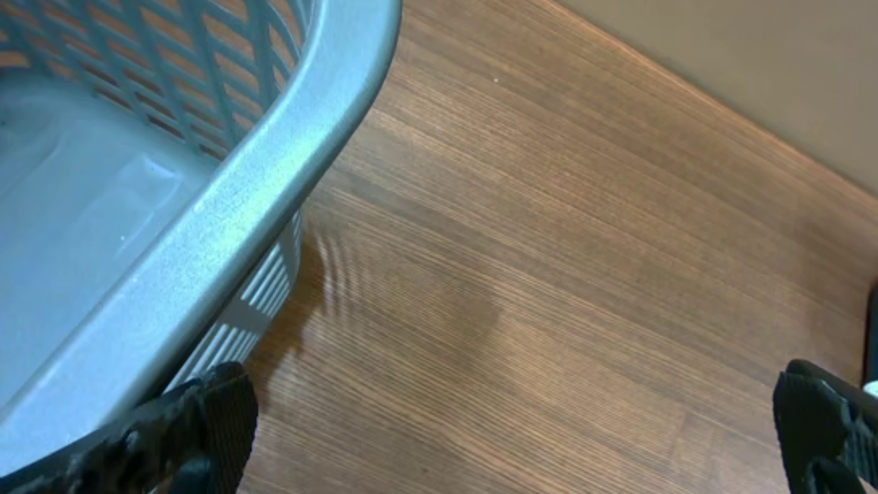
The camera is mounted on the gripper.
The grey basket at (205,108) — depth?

I'd say 0.282 metres.

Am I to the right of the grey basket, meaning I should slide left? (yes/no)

Yes.

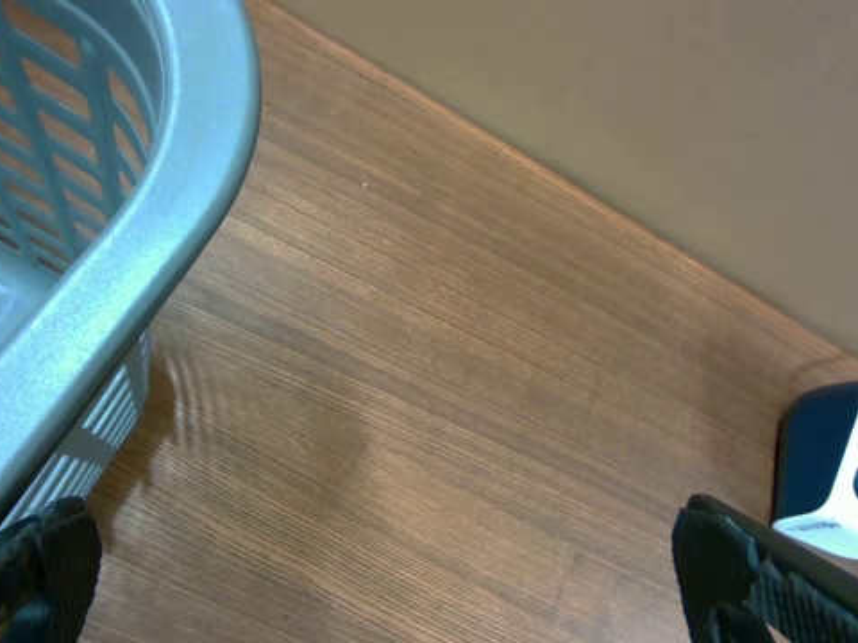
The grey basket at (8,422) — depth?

I'd say 0.093 metres.

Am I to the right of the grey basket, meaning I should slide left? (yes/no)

Yes.

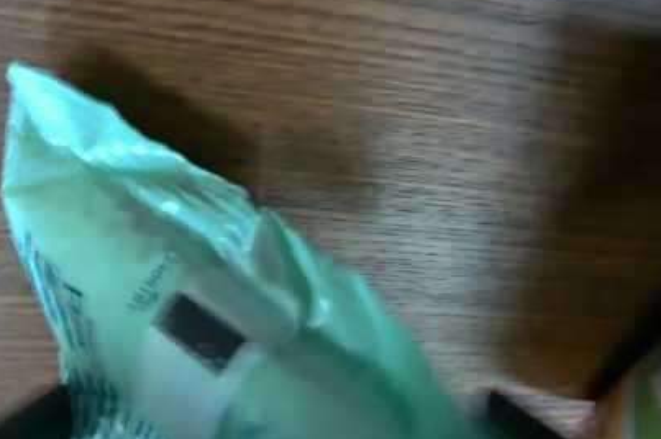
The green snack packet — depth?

I'd say 0.073 metres.

